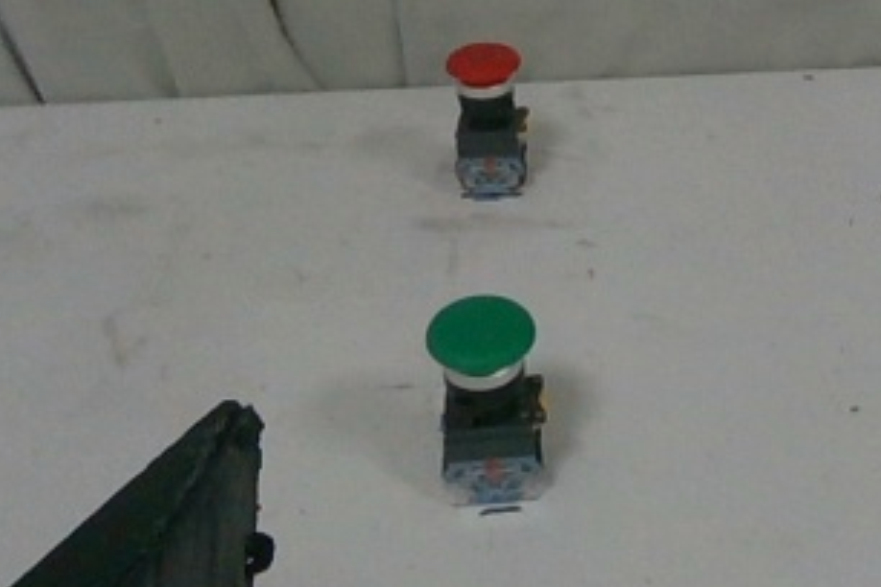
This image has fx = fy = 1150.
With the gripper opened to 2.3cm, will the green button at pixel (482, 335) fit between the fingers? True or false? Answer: false
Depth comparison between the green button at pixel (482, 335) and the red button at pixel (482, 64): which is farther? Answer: red button
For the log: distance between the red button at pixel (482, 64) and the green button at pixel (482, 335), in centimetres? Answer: 21.5
